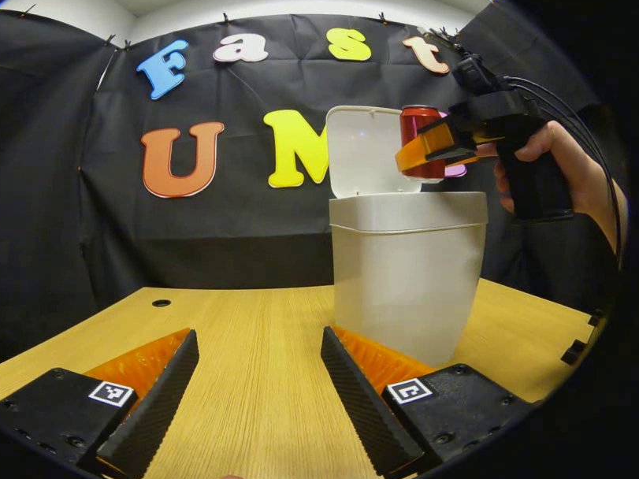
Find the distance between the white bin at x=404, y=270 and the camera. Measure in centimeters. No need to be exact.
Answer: 26 centimeters
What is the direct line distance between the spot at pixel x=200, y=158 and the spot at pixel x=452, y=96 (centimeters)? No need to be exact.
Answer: 106 centimeters
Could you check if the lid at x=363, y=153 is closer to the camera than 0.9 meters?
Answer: yes
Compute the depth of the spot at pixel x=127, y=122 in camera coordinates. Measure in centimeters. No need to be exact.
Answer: 61 centimeters
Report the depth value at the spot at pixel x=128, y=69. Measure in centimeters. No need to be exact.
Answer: 57 centimeters
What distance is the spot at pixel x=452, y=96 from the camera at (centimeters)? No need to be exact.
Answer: 80 centimeters
